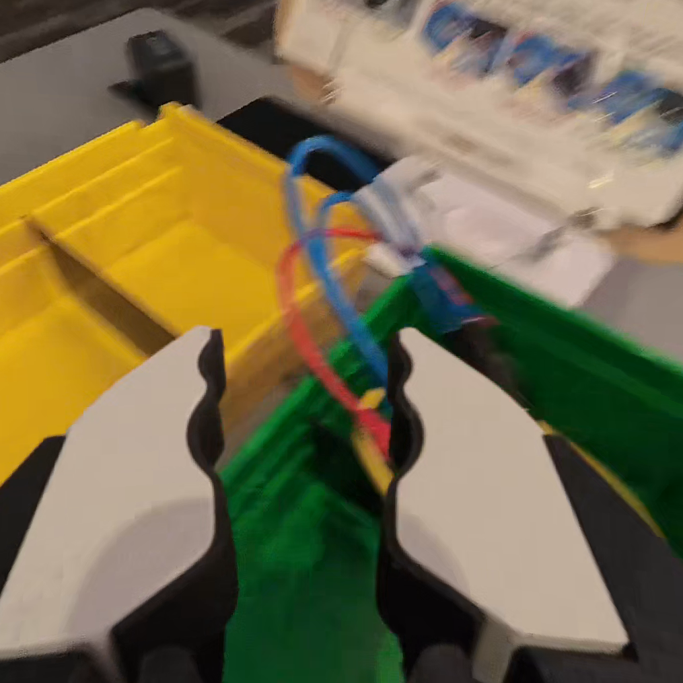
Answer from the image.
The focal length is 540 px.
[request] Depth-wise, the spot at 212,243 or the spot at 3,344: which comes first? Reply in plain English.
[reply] Going with the spot at 3,344.
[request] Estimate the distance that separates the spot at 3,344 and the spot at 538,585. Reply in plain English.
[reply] ~43.5 centimeters
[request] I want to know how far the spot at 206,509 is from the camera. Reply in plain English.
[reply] That's 7.7 centimeters.
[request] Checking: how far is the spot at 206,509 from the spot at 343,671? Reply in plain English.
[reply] About 26.4 centimeters, straight-line.
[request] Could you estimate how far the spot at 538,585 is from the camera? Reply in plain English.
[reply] It's about 6.8 centimeters away.
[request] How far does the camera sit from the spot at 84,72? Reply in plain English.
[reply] Its depth is about 64.4 centimeters.
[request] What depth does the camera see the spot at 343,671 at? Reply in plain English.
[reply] It's about 28.9 centimeters away.
